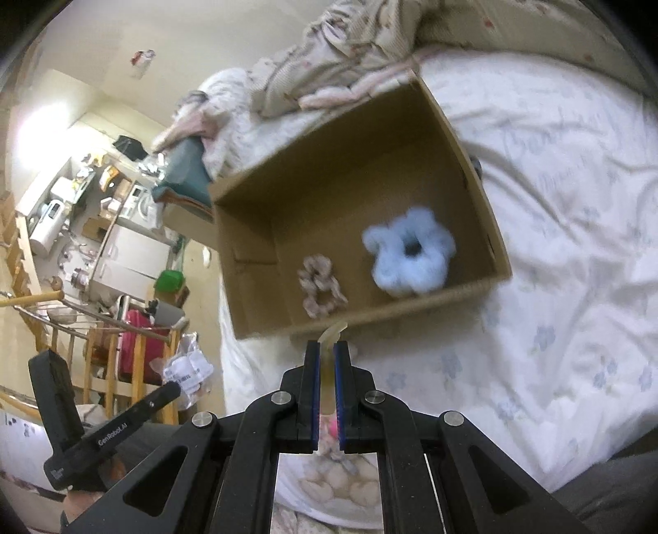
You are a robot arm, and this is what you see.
Prompt: Can you tell how far the smaller beige patterned scrunchie at pixel (320, 286) is from the camera?
1. 130.2 centimeters 2. 64.1 centimeters 3. 31.6 centimeters 4. 264.3 centimeters
Response: 3

Prompt: Is it more than 20 centimeters from the camera to the spot at (344, 309)?
1. Yes 2. No
Response: 1

Prompt: Report the depth value at the spot at (368, 473).
1. 47.1 centimeters 2. 21.7 centimeters
Response: 2

Prompt: From where this photo was taken, how far away is the spot at (378, 417)?
1. 1.1 centimeters 2. 7.1 centimeters 3. 2.1 centimeters 4. 3.8 centimeters
Response: 2

